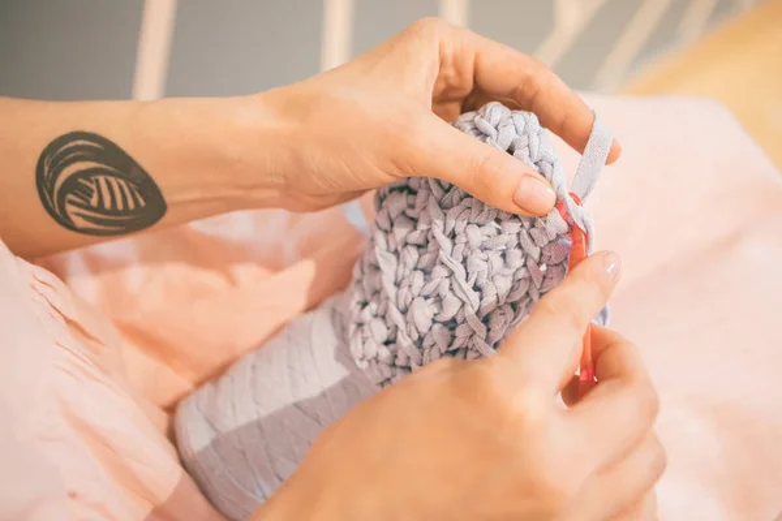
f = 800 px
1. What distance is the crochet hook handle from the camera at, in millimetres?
331 mm
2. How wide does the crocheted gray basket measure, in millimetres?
114 mm
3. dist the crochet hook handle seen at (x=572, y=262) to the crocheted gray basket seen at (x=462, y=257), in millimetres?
49 mm
